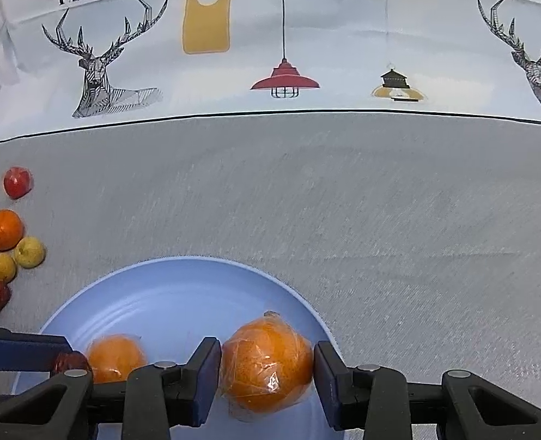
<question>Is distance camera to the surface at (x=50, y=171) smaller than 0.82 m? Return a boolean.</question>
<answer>True</answer>
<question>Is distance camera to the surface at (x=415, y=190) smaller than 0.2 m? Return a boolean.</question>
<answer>False</answer>
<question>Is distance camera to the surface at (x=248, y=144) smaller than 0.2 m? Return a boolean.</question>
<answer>False</answer>
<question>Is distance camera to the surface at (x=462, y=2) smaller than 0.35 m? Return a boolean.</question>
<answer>False</answer>
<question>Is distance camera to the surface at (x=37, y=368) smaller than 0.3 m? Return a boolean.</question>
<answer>True</answer>
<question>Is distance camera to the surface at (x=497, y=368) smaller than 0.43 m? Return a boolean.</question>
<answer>True</answer>
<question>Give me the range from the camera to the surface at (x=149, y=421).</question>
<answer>Depth: 0.069 m.</answer>
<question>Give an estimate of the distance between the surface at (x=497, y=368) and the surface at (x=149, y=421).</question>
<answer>~0.235 m</answer>
